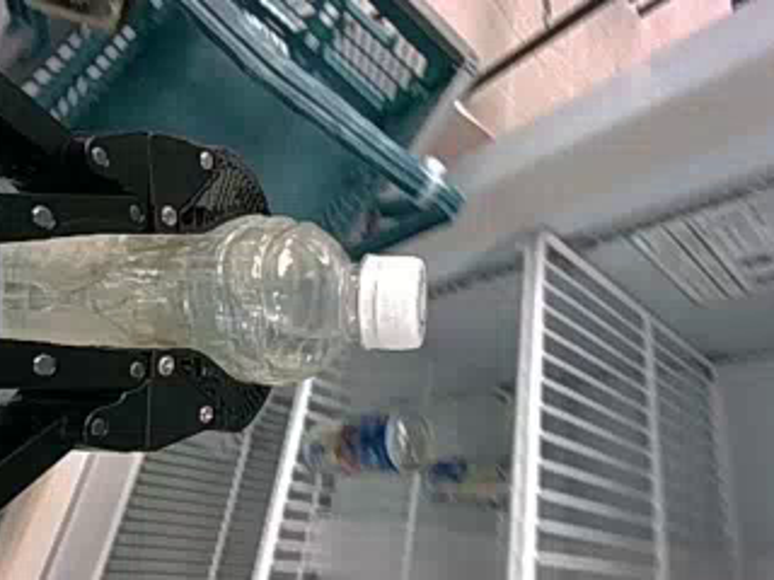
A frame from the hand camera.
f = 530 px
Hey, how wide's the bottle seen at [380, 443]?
around 5 cm
